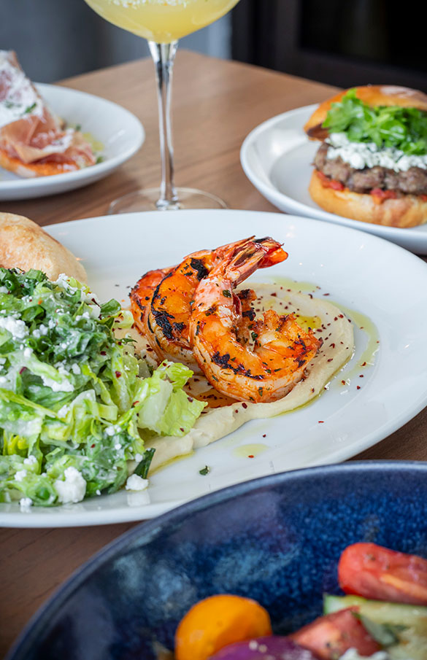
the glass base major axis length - 64 millimetres
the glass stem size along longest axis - 93 millimetres
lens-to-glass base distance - 610 millimetres
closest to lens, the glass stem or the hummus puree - the hummus puree
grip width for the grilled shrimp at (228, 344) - 61 millimetres
